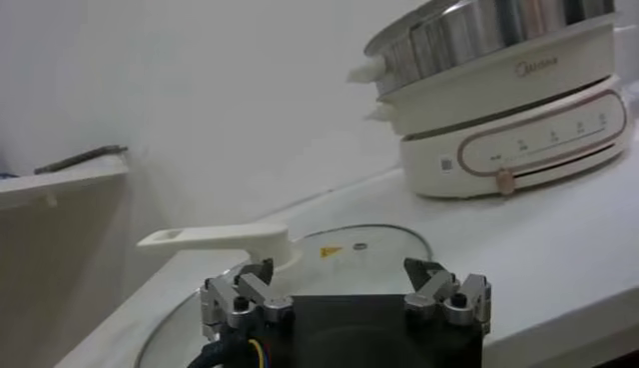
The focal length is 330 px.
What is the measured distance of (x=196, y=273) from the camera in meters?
0.497

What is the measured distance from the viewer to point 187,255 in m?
0.639

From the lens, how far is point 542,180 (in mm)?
338

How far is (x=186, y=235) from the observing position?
31.7cm

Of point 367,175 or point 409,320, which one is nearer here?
point 409,320

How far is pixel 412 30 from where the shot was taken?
0.364 metres

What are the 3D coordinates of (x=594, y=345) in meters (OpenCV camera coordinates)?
(0.150, 0.085, 0.178)

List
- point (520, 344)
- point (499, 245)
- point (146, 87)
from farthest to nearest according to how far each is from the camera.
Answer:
point (146, 87)
point (499, 245)
point (520, 344)

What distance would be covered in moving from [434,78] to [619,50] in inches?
7.84

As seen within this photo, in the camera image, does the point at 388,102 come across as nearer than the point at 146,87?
Yes

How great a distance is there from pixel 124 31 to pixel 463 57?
0.669 meters

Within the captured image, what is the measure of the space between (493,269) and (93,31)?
0.819 metres

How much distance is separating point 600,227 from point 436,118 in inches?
7.37

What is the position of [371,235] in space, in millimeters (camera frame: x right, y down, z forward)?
(62, 54, 389)

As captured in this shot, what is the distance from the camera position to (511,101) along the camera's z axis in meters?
0.329

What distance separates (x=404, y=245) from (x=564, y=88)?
8.62 inches

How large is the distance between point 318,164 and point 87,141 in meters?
0.500

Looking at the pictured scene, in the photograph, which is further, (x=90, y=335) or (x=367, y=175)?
(x=367, y=175)

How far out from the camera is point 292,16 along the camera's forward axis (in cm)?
69.4

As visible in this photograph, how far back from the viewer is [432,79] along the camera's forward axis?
35.6cm

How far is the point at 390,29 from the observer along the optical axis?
0.387 m

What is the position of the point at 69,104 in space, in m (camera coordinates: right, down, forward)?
(-0.527, -0.178, 0.686)

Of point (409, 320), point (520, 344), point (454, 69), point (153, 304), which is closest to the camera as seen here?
point (409, 320)
